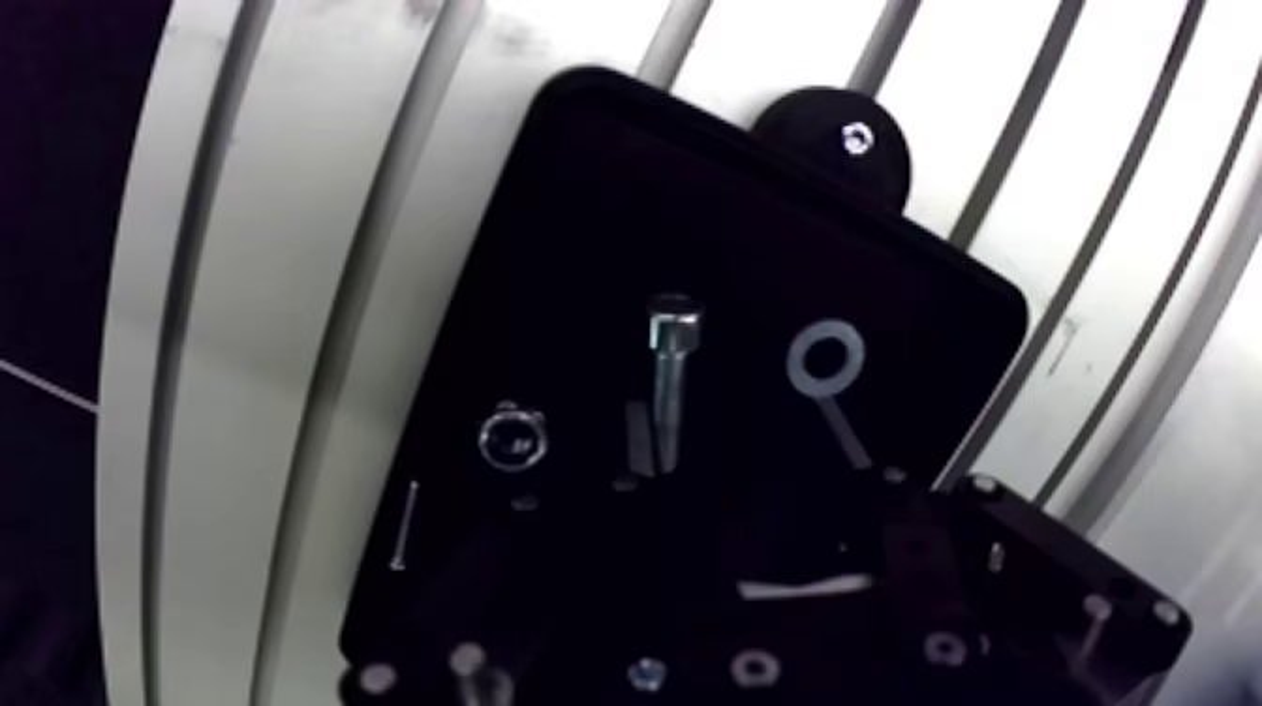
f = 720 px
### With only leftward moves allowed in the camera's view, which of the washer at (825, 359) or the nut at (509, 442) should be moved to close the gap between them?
The washer

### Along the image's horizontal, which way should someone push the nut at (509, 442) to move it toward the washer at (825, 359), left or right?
Right

